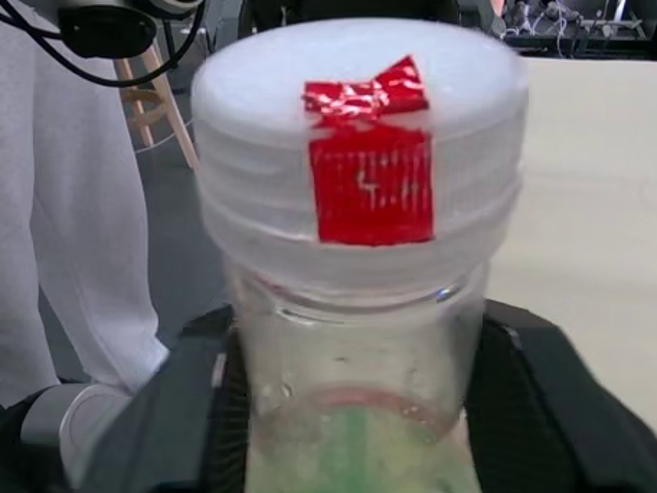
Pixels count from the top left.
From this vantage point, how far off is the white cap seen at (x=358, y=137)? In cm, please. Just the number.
5.9

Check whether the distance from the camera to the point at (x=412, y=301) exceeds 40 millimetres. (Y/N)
Y

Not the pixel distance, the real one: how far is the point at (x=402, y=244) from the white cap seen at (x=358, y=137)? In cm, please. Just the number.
1.2

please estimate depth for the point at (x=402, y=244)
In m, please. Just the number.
0.062

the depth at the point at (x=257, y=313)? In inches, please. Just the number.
2.9

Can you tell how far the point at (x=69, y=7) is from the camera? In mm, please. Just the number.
301

